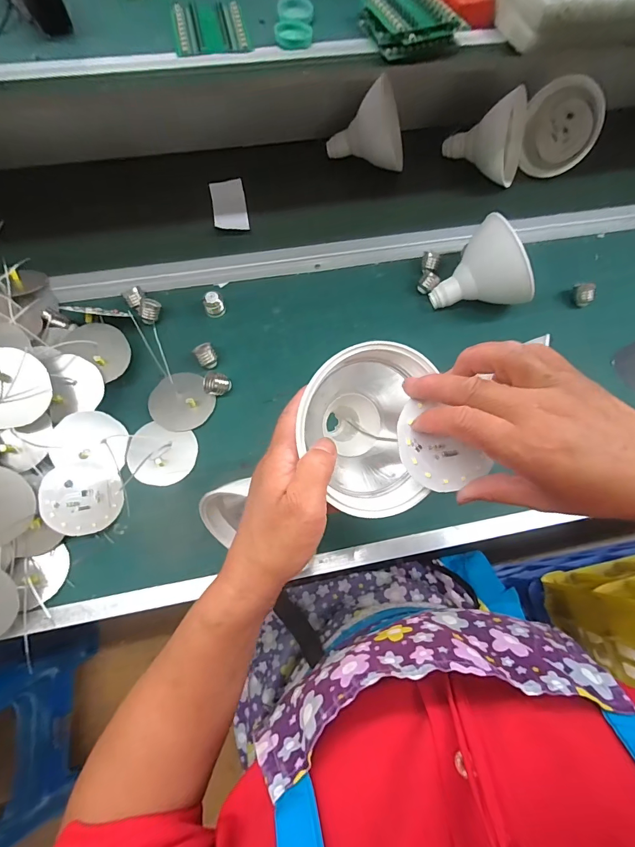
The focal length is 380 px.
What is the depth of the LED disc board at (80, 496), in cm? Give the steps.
Edges: (37, 500), (124, 500)
True size ~ 8.9 cm
Size in the image = 124 - 37 = 87 px
Distance from the camera = focal length * true size / size in the image = 380 * 8.9 / 87 = 38.9 cm
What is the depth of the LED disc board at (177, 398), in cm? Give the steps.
Edges: (147, 403), (216, 403)
True size ~ 8.0 cm
Size in the image = 216 - 147 = 69 px
Distance from the camera = focal length * true size / size in the image = 380 * 8.0 / 69 = 44.1 cm
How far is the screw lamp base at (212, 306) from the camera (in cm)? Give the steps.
Edges: (214, 290), (214, 318)
True size ~ 3.5 cm
Size in the image = 318 - 290 = 28 px
Distance from the camera = focal length * true size / size in the image = 380 * 3.5 / 28 = 47.5 cm
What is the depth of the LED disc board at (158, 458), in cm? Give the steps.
Edges: (126, 454), (198, 454)
True size ~ 8.0 cm
Size in the image = 198 - 126 = 72 px
Distance from the camera = focal length * true size / size in the image = 380 * 8.0 / 72 = 42.2 cm
